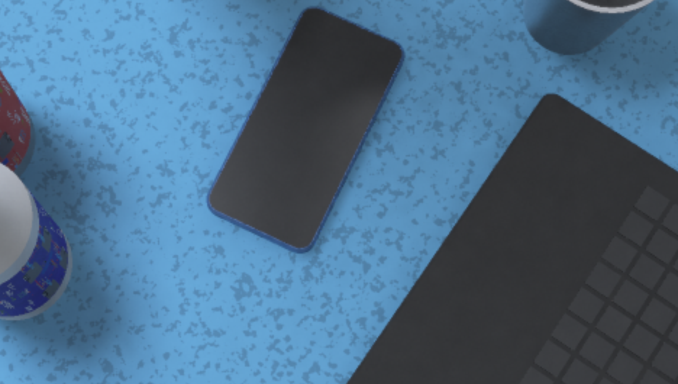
[INFO] distance from pixel (x=409, y=113) to the phone at (x=306, y=129): 7 centimetres
[INFO] camera-to-phone at (x=306, y=129) distance: 72 centimetres
[INFO] pixel (x=420, y=194) camera range: 72 centimetres
[INFO] pixel (x=519, y=367) depth value: 69 centimetres
[INFO] pixel (x=420, y=194)–pixel (x=368, y=187) distance: 3 centimetres
[INFO] measured depth of pixel (x=229, y=10): 75 centimetres
[INFO] direct distance pixel (x=229, y=10)–pixel (x=2, y=152): 18 centimetres
